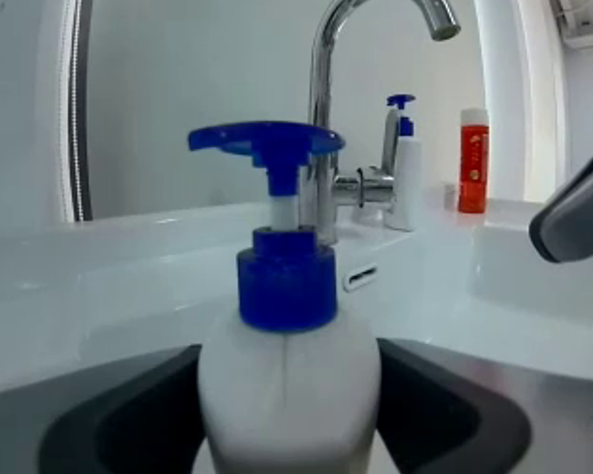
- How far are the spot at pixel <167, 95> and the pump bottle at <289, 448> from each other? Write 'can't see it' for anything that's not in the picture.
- 16.9 inches.
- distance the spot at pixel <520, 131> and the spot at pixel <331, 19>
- 53.8 inches.
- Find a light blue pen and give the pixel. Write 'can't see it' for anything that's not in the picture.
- can't see it
